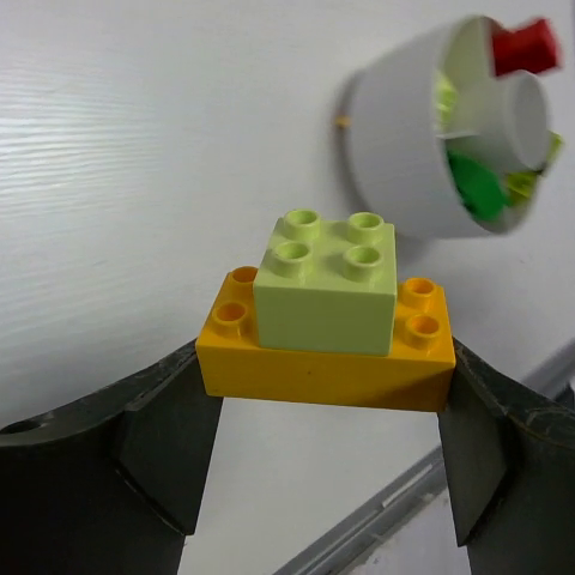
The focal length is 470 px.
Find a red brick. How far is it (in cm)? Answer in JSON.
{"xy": [525, 48], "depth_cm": 31.6}
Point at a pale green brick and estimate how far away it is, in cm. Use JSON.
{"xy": [328, 288], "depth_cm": 10.1}
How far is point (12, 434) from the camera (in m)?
0.071
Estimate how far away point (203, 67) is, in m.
0.271
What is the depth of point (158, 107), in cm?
25.4
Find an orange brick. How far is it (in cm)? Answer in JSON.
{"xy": [320, 367], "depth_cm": 11.4}
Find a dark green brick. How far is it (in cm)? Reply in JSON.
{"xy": [476, 192], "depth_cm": 28.8}
